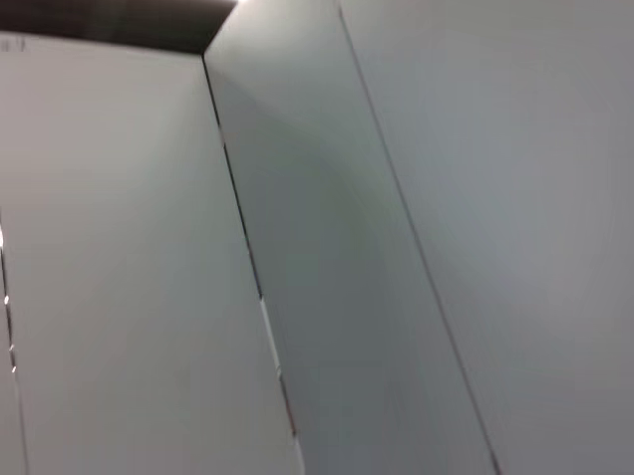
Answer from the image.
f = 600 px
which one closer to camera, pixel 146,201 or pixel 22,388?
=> The closer one is pixel 22,388.
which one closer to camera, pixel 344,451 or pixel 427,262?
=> The closer one is pixel 427,262.
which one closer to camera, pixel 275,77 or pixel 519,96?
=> The closer one is pixel 519,96.
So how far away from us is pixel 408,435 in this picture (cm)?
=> I'd say 80.0 cm.
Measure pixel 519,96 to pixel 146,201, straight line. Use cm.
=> Just about 66.2 cm.
